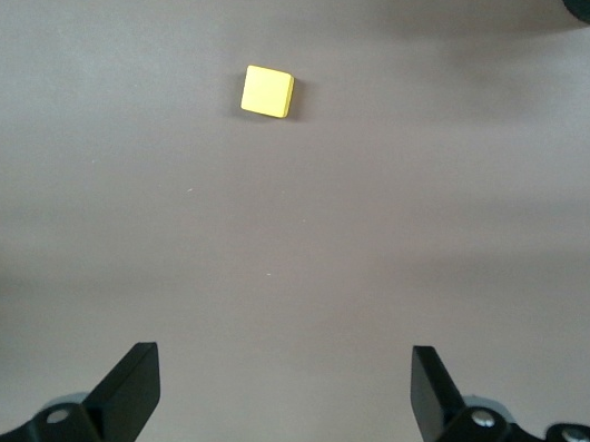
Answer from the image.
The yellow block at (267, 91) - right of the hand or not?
No

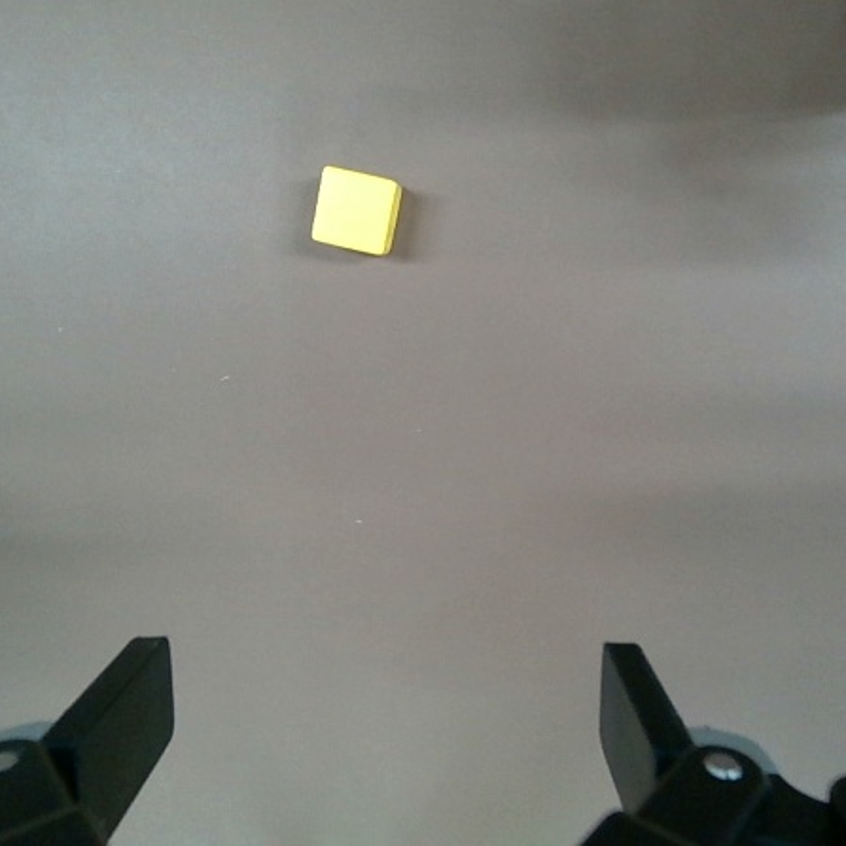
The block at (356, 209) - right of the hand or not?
No

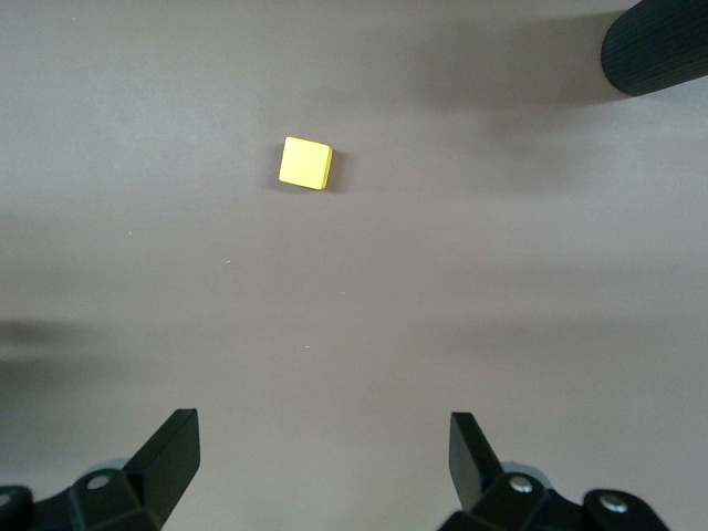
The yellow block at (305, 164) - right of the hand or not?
No

